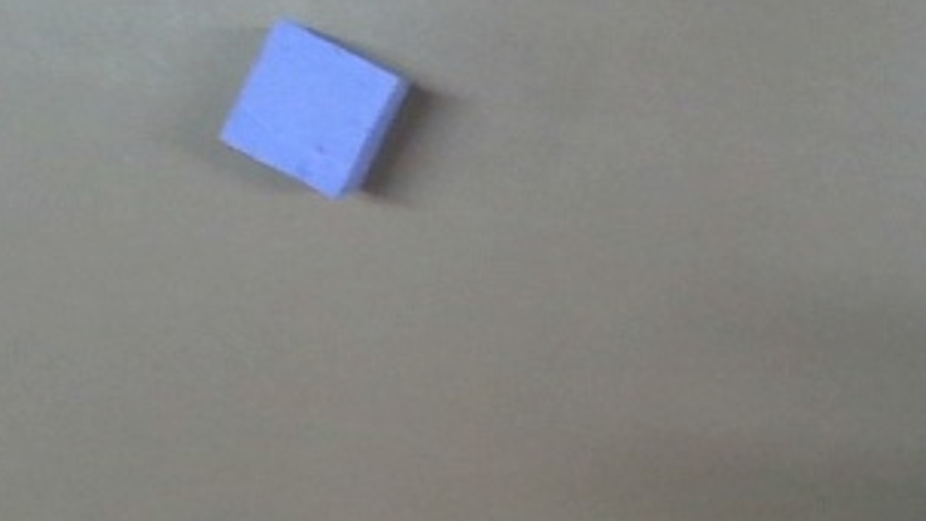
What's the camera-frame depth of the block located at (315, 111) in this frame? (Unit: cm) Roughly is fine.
52 cm

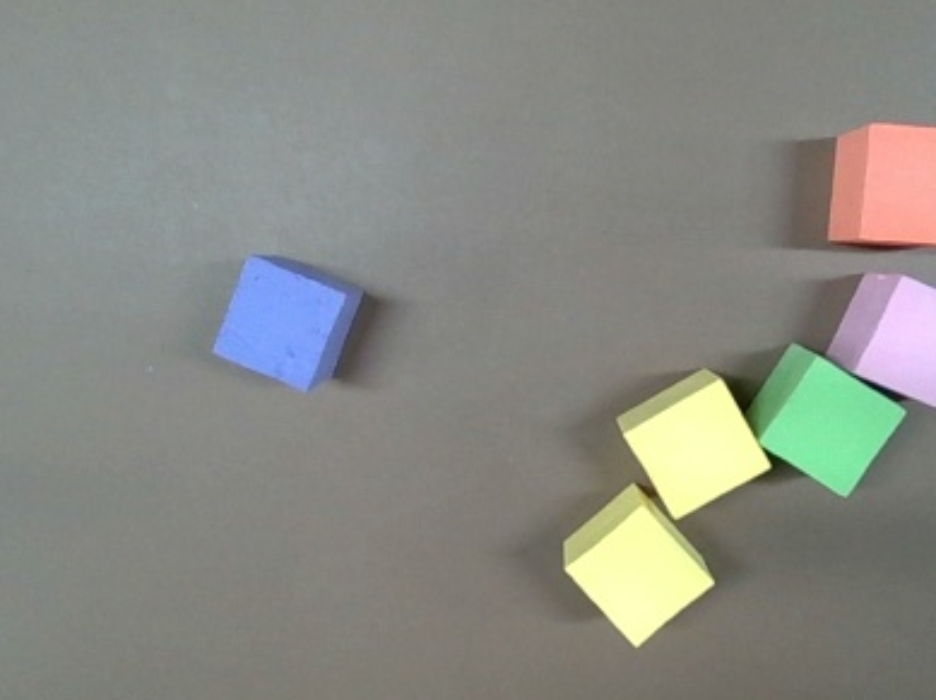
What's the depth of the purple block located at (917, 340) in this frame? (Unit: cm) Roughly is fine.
51 cm

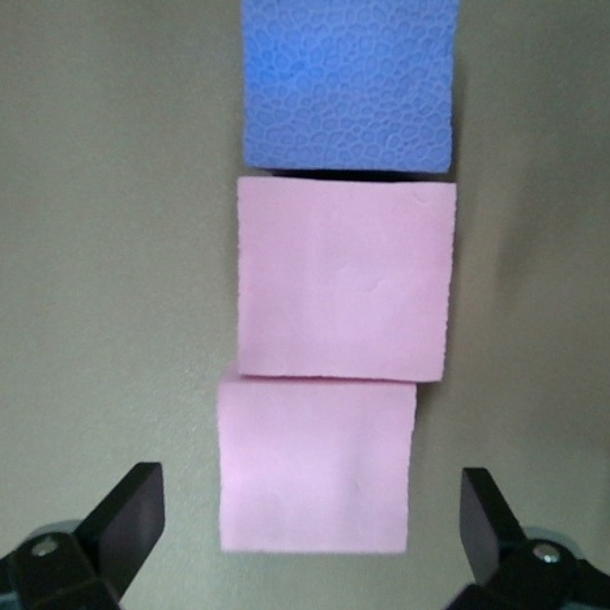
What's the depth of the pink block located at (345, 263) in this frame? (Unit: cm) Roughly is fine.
15 cm

